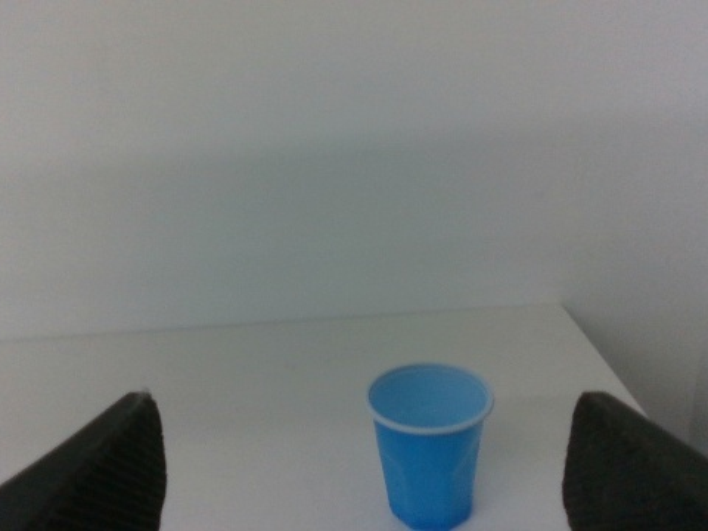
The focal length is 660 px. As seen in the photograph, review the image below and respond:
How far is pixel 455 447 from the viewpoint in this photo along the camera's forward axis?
35.2 cm

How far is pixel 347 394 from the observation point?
1.749 feet

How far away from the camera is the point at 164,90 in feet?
1.913

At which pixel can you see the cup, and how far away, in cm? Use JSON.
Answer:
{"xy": [429, 444], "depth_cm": 34.8}

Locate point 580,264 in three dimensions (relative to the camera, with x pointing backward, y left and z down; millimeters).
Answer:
(-660, -219, -1)

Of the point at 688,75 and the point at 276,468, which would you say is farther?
the point at 688,75

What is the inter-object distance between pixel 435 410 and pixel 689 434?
17.92 inches

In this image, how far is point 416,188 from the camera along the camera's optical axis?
62.7 centimetres

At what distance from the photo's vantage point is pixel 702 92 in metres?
0.608

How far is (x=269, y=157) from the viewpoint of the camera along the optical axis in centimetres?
61.0

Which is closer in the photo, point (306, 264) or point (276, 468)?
point (276, 468)

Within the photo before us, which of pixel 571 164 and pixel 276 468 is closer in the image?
pixel 276 468

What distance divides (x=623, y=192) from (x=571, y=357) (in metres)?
0.173

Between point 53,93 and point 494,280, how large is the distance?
0.444 metres

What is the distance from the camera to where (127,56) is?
571 millimetres

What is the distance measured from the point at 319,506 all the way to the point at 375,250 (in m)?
0.291

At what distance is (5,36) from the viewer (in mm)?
561

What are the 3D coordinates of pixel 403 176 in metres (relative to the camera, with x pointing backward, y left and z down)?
(-0.623, -0.046, -0.083)
